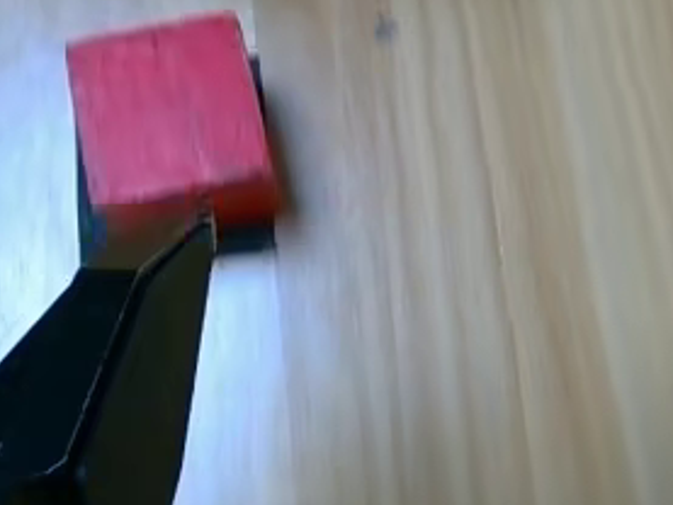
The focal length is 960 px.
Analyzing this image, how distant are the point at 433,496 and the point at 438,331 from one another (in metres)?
0.04

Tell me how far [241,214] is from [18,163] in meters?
0.06

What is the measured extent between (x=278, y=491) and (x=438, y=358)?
0.05 m

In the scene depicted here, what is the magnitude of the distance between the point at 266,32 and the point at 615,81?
0.10 m

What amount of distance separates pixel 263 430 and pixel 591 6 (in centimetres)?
14.7

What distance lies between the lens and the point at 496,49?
0.854ft

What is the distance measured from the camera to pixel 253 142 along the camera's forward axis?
216 millimetres

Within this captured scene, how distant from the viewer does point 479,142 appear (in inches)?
9.98

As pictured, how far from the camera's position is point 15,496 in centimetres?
7.9

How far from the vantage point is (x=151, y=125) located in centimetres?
21.6

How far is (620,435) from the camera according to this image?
0.766ft

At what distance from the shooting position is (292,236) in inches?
9.73

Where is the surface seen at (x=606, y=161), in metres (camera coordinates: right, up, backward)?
(0.073, 0.024, -0.252)

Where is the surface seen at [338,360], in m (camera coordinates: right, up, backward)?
(0.001, -0.026, -0.239)

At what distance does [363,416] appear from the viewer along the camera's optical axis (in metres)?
0.23

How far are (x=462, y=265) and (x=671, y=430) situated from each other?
6.6cm

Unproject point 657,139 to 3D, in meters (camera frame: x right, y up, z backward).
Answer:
(0.087, 0.031, -0.254)

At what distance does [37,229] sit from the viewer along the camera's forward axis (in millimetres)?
247
